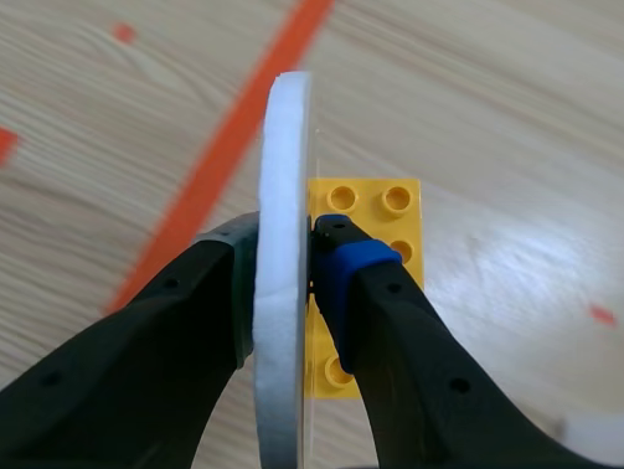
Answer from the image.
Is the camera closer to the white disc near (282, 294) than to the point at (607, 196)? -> yes
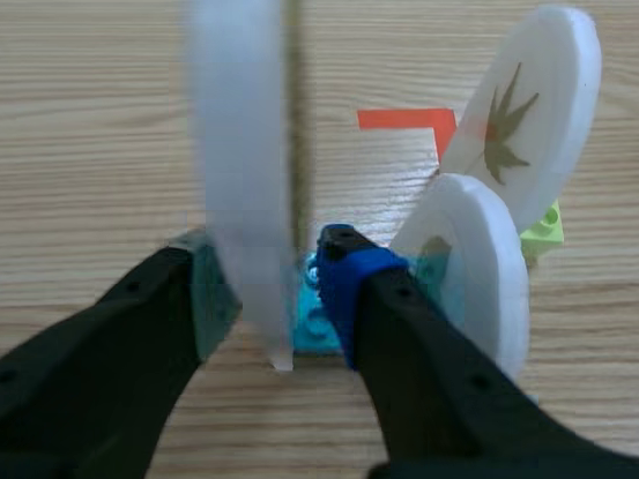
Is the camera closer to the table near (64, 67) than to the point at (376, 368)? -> no
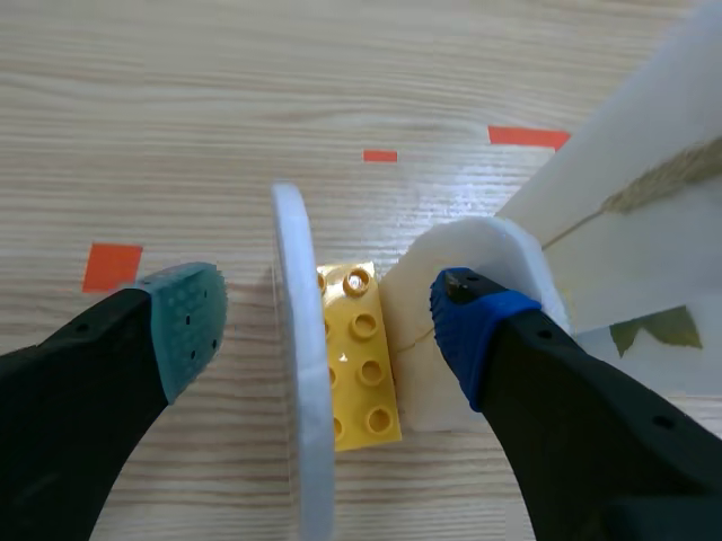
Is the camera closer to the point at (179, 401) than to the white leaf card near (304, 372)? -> no
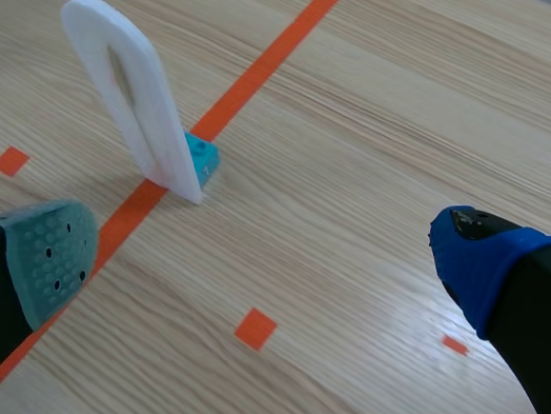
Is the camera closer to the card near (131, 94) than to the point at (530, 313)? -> no
